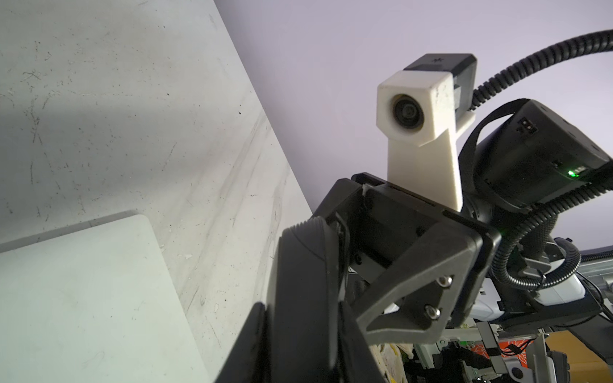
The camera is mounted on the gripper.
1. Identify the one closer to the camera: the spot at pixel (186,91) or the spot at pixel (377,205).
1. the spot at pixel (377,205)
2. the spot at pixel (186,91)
1. the spot at pixel (377,205)
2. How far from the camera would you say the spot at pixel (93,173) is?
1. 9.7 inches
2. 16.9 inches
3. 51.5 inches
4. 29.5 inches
1. 9.7 inches
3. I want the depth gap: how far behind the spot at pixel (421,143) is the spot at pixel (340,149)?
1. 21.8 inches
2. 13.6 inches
1. 21.8 inches
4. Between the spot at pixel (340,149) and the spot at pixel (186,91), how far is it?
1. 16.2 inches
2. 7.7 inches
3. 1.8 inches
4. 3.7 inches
1. 16.2 inches
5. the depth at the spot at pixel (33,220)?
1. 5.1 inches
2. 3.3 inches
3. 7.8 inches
3. 7.8 inches
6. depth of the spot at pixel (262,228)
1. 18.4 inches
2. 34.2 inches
1. 18.4 inches
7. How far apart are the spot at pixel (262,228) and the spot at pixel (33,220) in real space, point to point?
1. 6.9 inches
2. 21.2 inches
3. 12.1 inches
3. 12.1 inches
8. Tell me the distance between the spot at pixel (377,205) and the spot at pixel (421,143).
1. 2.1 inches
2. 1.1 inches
1. 2.1 inches
